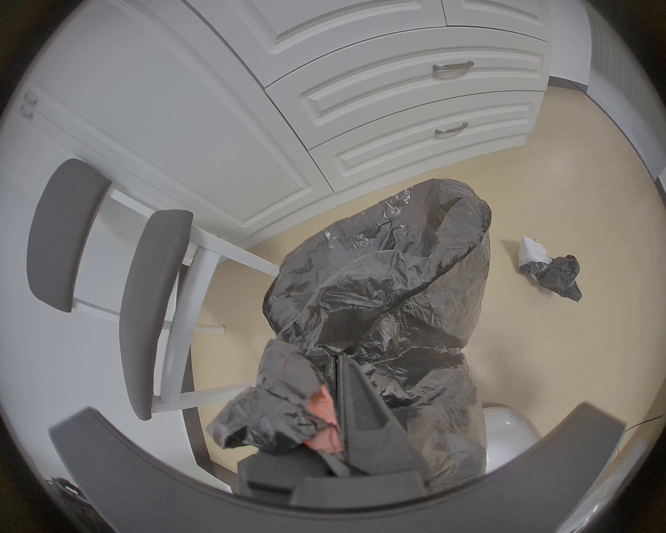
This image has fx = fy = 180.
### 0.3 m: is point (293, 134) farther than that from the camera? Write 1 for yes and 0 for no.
1

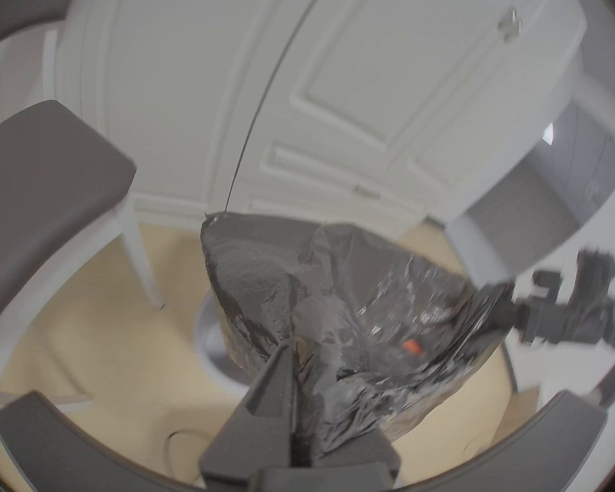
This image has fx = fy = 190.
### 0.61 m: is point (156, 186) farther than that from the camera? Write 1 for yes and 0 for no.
0

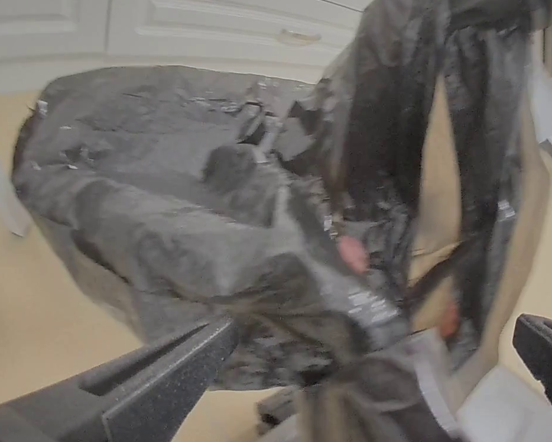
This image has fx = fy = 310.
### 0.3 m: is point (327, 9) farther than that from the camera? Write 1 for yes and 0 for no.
1

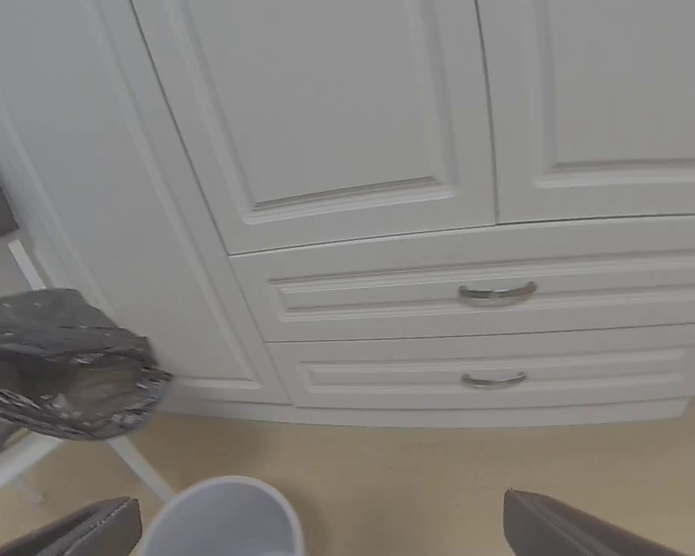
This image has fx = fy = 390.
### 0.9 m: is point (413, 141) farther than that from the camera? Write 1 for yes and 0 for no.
0

